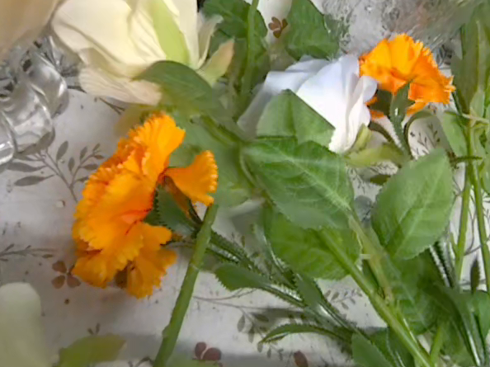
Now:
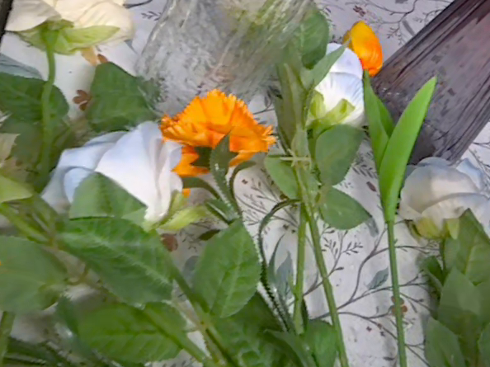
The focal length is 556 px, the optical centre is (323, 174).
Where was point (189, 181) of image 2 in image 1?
[369, 120]
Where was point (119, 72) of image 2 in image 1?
[310, 7]
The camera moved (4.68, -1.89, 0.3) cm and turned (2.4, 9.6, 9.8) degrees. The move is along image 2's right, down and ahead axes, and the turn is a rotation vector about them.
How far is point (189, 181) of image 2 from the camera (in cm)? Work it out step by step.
Same point in image 1: (369, 120)
Lens distortion: small
Corrected for the turn = (369, 120) rotated by (-2.4, -9.6, -9.8) degrees = (268, 144)
Shift in x = 268 − 189 = 79 px
Pixels from centre = 268 − 323 = -55 px
Depth = (focal length × move right − pixels from centre × move ahead) / shift = (556 × 4.68 − (-55) × 0.3) / 79 = (2602.08 − (-16.5)) / 79 = 2618.58 / 79 = 33.1 cm
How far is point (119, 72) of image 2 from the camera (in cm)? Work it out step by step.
Same point in image 1: (310, 7)
Lens distortion: small, but non-square pixels can throw off triangulation
Depth ≈ 35.7 cm
